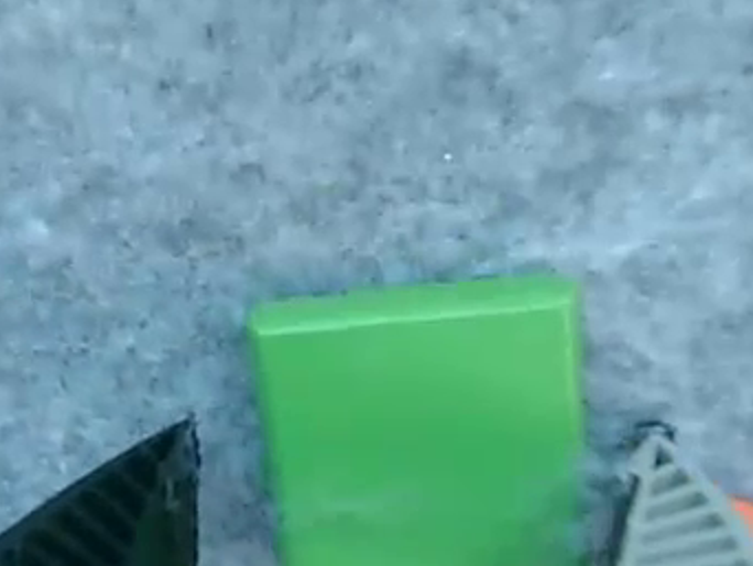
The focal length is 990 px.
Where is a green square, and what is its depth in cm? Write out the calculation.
Pixel: (421, 404)
Edges: (266, 448), (580, 426)
Span in pixels = sqrt((580 - 266)^2 + (448 - 426)^2) = 315 px
Real span ≈ 3.4 cm
Distance from the camera = focal length * real span / span in pixels = 990 * 3.4 / 315 = 10.7 cm
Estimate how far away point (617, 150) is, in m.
0.108
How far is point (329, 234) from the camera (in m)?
0.113
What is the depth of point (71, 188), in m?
0.114
